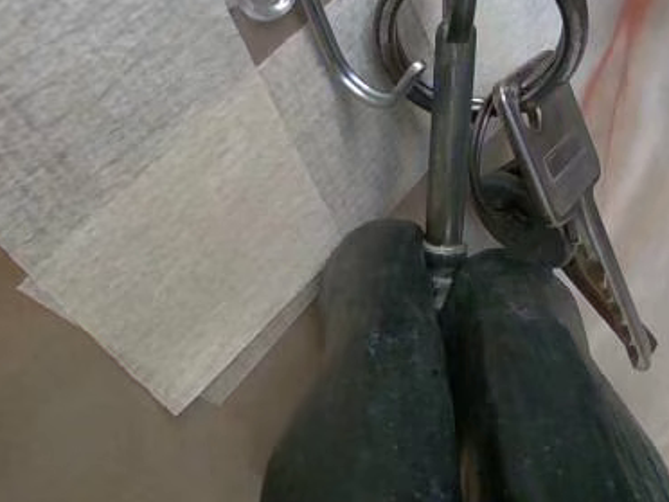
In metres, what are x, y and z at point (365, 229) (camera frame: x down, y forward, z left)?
(-0.003, 0.104, -0.004)

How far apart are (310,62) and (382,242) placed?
2.6 cm

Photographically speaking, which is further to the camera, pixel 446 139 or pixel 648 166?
pixel 648 166

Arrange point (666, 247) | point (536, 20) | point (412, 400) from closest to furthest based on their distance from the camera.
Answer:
point (412, 400), point (536, 20), point (666, 247)

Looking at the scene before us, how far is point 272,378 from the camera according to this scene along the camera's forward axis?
10.5 centimetres

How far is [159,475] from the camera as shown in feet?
0.319

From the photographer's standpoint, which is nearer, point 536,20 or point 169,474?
point 169,474

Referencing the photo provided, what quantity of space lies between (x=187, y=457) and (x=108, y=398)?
0.017 metres

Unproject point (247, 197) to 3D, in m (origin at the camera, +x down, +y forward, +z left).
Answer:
(-0.007, 0.092, 0.011)

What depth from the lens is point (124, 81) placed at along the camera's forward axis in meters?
0.076

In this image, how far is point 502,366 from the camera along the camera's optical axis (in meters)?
0.072

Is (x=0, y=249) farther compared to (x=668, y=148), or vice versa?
(x=668, y=148)

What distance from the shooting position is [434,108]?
0.100m

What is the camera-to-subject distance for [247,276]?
0.096 m

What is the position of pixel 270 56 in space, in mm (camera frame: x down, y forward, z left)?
(-23, 88, 8)

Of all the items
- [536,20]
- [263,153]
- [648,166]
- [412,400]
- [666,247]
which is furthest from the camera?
[666,247]

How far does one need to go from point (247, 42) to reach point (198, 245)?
0.080 ft

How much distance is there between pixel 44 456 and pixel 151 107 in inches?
1.60

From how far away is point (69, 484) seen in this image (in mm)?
88

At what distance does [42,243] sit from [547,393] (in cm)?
5.1

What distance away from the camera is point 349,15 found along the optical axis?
9.3 centimetres

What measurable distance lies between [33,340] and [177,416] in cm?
2.3

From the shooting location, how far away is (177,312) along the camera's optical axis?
0.090 meters
